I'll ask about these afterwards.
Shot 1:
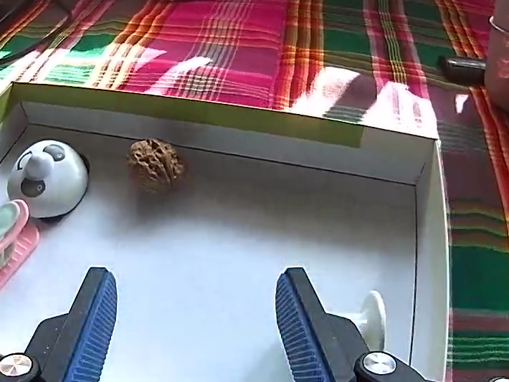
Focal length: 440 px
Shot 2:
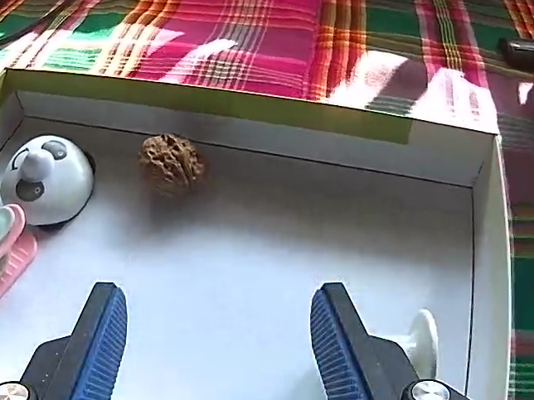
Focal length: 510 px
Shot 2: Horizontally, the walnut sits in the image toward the left.
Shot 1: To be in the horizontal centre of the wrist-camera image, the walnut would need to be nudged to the right.
